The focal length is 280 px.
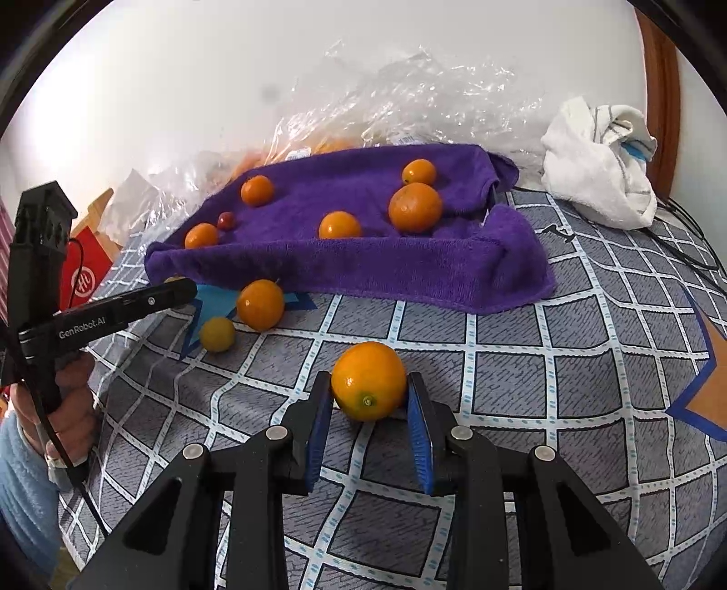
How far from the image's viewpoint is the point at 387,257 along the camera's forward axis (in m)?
0.156

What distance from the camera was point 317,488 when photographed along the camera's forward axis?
10.1cm

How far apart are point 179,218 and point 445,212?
0.405 meters

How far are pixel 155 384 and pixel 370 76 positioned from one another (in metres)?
0.481

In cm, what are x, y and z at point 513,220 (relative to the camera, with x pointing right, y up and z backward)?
(8.5, 5.2, -14.4)

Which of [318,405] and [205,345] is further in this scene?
[205,345]

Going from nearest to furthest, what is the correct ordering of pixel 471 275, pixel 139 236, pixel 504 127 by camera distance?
1. pixel 471 275
2. pixel 504 127
3. pixel 139 236

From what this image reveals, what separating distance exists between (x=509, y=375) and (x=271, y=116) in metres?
0.561

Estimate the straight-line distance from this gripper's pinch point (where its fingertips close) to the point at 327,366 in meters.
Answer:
0.030

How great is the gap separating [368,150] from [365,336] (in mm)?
249

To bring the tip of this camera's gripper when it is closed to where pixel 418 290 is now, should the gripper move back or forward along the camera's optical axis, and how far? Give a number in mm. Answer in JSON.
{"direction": "forward", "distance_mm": 32}

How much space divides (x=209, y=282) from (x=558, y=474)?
0.865ft

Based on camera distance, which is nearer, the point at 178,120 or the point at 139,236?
the point at 139,236

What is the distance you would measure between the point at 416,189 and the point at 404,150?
0.130m

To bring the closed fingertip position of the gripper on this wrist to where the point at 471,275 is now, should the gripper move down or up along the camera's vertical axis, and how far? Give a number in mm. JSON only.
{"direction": "up", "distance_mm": 55}

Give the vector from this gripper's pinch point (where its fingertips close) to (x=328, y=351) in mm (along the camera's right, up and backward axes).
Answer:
(-24, 13, -24)

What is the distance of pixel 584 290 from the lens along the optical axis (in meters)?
0.134

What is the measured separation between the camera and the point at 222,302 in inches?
8.08

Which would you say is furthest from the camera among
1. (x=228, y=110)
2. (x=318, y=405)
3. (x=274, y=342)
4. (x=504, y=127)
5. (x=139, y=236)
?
(x=228, y=110)

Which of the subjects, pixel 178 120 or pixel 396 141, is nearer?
pixel 396 141

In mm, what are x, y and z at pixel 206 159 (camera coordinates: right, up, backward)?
(-295, 270, -390)

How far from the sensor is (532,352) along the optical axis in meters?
0.124

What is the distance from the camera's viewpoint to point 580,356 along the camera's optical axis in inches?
4.45

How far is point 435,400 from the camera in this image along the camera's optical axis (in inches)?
4.76

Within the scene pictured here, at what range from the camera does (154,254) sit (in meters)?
0.224

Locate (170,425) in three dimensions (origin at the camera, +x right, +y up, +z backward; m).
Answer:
(-0.125, -0.074, -0.132)

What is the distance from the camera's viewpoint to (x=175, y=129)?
0.448m
